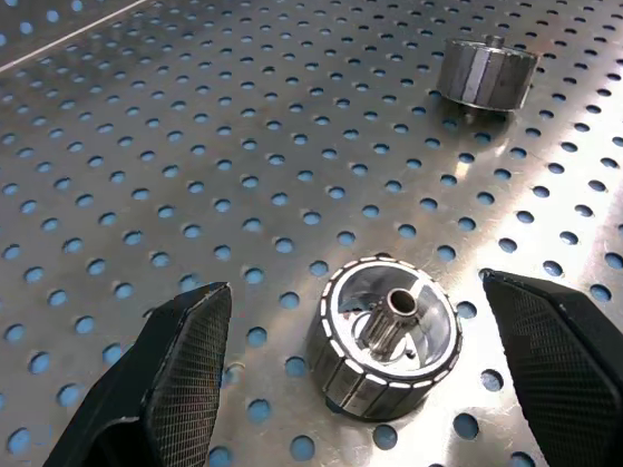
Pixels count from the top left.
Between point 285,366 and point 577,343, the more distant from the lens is point 285,366.
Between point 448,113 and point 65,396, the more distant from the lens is point 448,113.
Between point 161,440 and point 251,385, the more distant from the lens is point 251,385.
